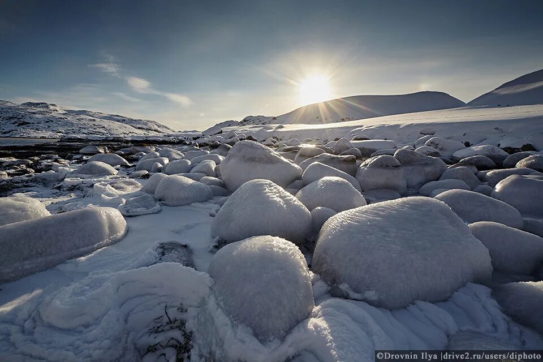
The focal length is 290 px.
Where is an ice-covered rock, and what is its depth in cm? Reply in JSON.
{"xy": [399, 253], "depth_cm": 132.4}
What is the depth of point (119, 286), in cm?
128.2
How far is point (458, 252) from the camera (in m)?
1.336
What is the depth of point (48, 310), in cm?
125.1
